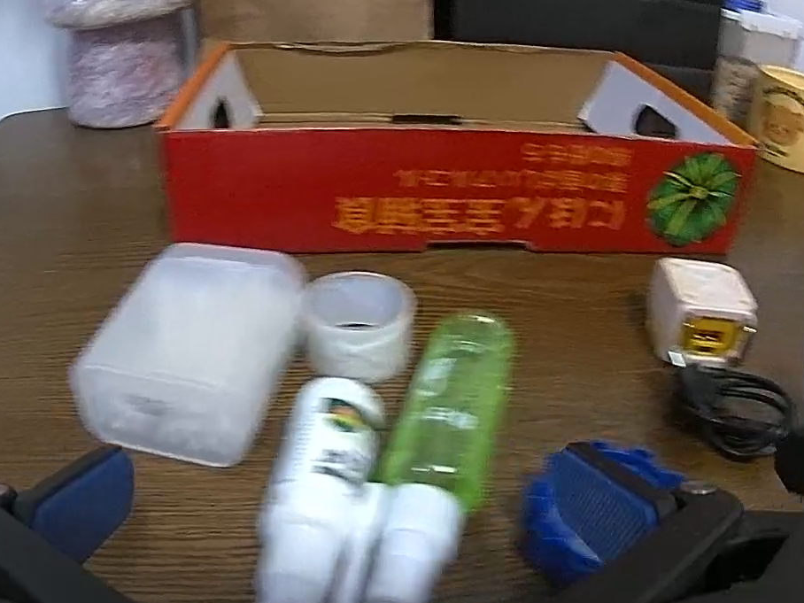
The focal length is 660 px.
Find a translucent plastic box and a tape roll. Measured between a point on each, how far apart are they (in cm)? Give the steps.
Translucent plastic box: pixel (179, 373), depth ≈ 21.3 cm
Tape roll: pixel (371, 340), depth ≈ 25.2 cm
Difference in the image plane ≈ 6.5 cm
Depth difference = 25.2 − 21.3 = 3.9 cm
Distance = √(difference in the image plane² + depth difference²) = √(6.5² + 3.9²) = 7.6 cm
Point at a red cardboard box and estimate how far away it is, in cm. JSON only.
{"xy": [327, 144], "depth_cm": 31.2}
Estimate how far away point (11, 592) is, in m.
0.069
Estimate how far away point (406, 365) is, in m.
0.271
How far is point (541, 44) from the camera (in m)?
0.511
